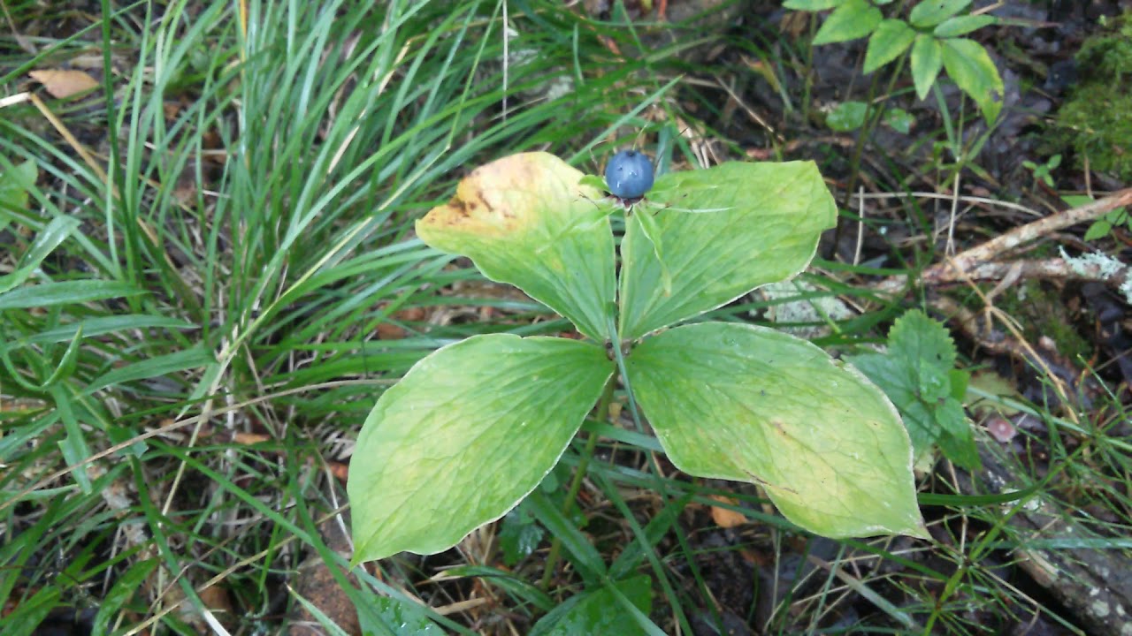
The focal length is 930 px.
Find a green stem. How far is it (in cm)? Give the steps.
Pixel: (577, 480)
Edges: (544, 588), (614, 374)
Apparent span = sqrt((614 - 544)**2 + (588 - 374)**2) = 225 px
Real span ~ 6.8 cm
Depth = focal length * real span / apparent span = 930 * 6.8 / 225 = 28.1 cm
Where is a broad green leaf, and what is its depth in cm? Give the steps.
Pixel: (780, 425)
Edges: (638, 347), (921, 518)
Apparent span = sqrt((921 - 638)**2 + (518 - 347)**2) = 331 px
Real span ~ 8.3 cm
Depth = focal length * real span / apparent span = 930 * 8.3 / 331 = 23.3 cm
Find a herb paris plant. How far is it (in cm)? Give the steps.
Pixel: (669, 370)
Edges: (375, 406), (877, 389)
Apparent span = sqrt((877 - 375)**2 + (406 - 389)**2) = 502 px
Real span ~ 13.1 cm
Depth = focal length * real span / apparent span = 930 * 13.1 / 502 = 24.3 cm
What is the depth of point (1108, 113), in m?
0.39
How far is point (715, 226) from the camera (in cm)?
25.9
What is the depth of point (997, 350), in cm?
35.8
